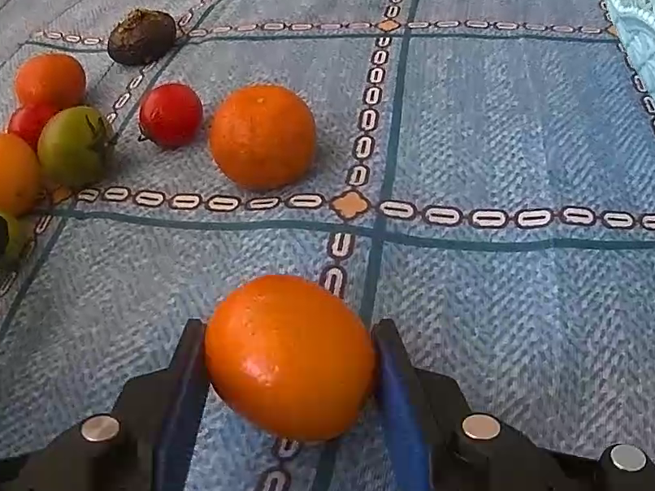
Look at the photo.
| width of the orange @ x=289, y=357 | 0.04m. |
| the green fruit @ x=77, y=136 / the blue checked bedspread @ x=501, y=195 distance | 0.16m. |
| estimated depth of the blue checked bedspread | 0.16m. |
